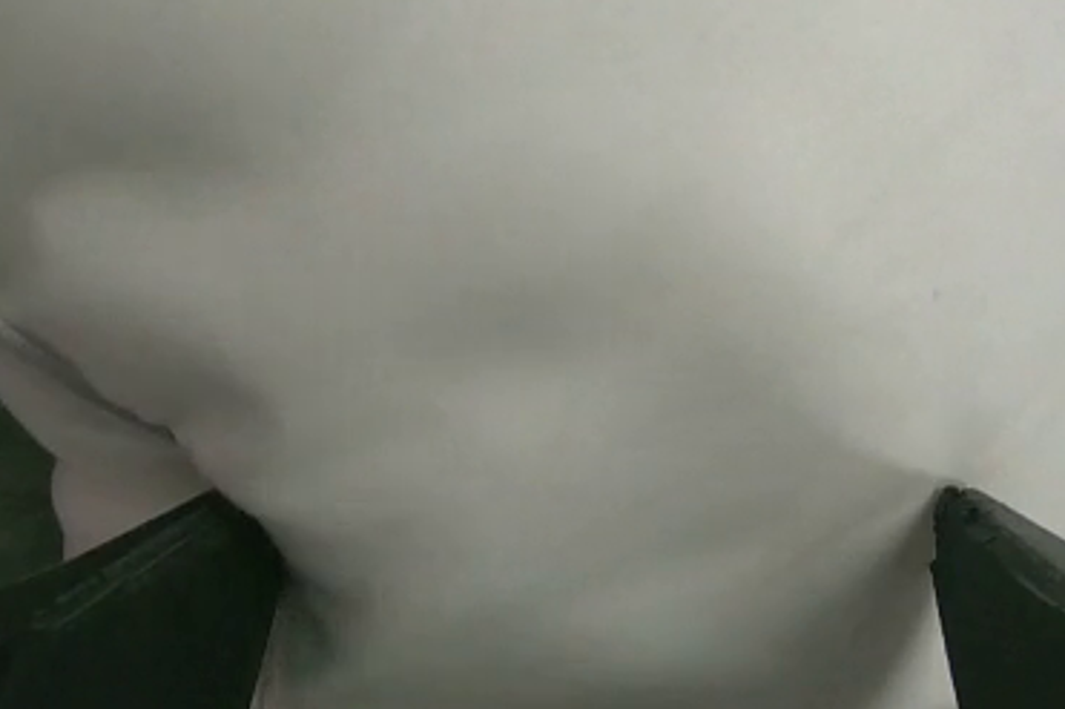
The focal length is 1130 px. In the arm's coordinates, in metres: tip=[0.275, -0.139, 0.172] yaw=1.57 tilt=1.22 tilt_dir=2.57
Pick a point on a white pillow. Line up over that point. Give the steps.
White pillow: at (601, 190)
Spot straight below the gripper: (608, 505)
Gap right in the picture ≈ -0.032 m
Gap up in the picture ≈ 0.035 m
Picture right, in the arm's axes = (cos(yaw), sin(yaw)) = (cos(1.57), sin(1.57)) = (0.001, 1.000)
Picture up, in the arm's axes = (-sin(yaw), cos(yaw)) = (-1.000, 0.001)
Move = gap right · picture right + gap up · picture up = -0.032 · (0.001, 1.000) + 0.035 · (-1.000, 0.001) = (-0.035, -0.032) m
Goal = tip + move = (0.275, -0.139) + (-0.035, -0.032) = (0.240, -0.171) m
Length of the move = √((-0.035)² + (-0.032)²) = 0.047 m
Lined up before moving (within 0.02 m)? 0.047 ≥ 0.02, so no
